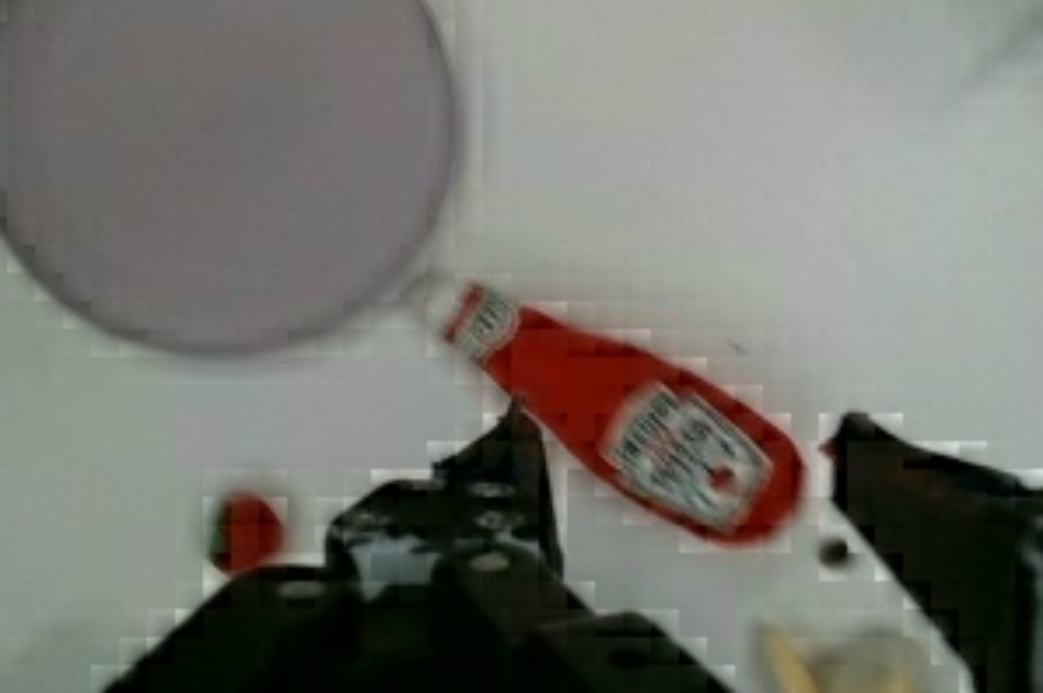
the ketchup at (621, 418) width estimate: 62 millimetres
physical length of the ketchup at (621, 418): 183 millimetres
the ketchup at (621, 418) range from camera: 497 millimetres
